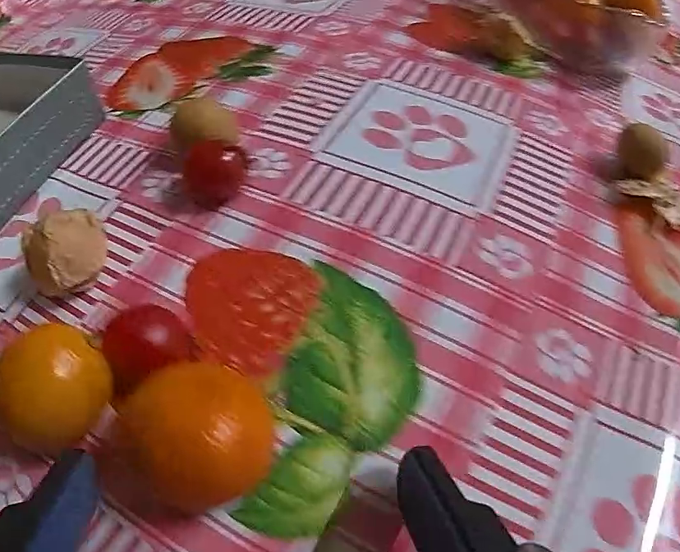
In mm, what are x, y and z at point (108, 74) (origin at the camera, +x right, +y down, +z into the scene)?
(-125, -118, 248)

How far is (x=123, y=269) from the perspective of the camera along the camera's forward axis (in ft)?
0.538

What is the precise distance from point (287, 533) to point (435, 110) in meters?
0.186

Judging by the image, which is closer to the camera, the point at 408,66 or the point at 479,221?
the point at 479,221

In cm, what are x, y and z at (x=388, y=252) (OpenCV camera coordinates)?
(1.7, -0.8, 17.0)

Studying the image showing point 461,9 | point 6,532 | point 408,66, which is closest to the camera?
point 6,532

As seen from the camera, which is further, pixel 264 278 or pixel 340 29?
pixel 340 29

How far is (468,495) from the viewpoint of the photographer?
122 mm

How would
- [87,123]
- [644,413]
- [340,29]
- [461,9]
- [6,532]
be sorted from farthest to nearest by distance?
[461,9], [340,29], [87,123], [644,413], [6,532]

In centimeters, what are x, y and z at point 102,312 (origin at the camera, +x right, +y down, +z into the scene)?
(-7.8, 1.1, 15.3)

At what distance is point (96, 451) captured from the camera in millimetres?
125

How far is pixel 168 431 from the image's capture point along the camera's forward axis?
4.00 inches

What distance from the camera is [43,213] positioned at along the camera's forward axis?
182mm

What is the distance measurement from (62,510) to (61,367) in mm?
41

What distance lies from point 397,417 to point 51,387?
0.092m

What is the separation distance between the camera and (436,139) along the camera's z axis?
0.684 ft

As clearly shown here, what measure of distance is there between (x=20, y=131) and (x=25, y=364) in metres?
0.113

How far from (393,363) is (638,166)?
14.8cm

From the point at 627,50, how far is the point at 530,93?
8.0cm

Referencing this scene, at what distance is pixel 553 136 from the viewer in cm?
21.6

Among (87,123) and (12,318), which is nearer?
(12,318)

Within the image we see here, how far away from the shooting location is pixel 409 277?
6.46 inches

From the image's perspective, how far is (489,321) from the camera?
15.5 cm
